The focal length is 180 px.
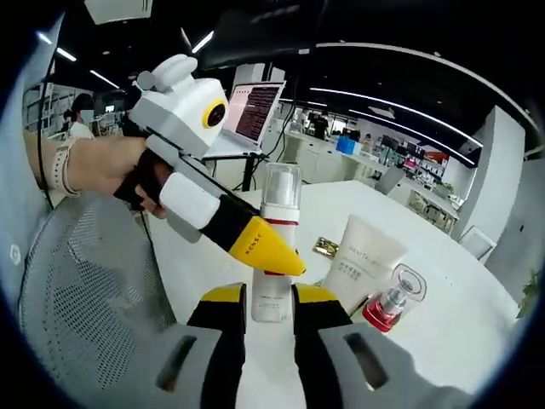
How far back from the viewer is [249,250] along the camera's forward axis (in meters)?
0.097

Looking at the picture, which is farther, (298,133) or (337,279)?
(298,133)

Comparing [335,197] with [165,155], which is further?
[335,197]

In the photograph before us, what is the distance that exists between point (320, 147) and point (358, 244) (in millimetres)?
2832

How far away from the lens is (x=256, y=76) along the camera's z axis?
11.620 feet

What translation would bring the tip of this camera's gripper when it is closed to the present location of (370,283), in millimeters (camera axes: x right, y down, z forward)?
(75, 14, 0)

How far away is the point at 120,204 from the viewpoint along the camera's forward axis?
0.728 feet

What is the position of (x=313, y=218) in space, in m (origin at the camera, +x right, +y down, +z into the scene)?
(0.126, 0.042, 0.512)

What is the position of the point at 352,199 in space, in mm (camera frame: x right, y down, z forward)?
(365, -20, 737)

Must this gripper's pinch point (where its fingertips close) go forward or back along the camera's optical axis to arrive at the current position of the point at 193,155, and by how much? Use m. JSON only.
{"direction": "forward", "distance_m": 0.019}

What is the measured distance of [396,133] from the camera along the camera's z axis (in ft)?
14.005

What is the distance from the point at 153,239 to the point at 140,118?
0.284 meters

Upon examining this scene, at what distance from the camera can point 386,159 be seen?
4.425m

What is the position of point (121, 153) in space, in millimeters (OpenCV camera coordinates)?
(-107, -36, 92)

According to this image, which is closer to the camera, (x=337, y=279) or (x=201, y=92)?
(x=201, y=92)

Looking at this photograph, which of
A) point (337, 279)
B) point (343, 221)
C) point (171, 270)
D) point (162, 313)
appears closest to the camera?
point (337, 279)

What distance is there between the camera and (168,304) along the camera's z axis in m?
0.200

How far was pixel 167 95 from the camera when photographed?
96mm

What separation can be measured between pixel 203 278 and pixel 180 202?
8.54 inches

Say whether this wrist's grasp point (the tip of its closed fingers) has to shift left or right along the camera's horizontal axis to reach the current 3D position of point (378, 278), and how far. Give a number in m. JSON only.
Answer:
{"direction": "right", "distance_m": 0.080}

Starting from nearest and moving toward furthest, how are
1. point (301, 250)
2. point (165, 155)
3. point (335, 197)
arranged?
point (165, 155), point (301, 250), point (335, 197)

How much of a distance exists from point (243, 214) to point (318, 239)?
363mm

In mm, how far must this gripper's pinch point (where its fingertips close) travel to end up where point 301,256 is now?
240

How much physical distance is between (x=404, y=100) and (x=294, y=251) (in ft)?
16.225

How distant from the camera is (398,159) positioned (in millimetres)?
4110

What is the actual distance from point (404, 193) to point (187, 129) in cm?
244.1

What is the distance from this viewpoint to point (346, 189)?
848 millimetres
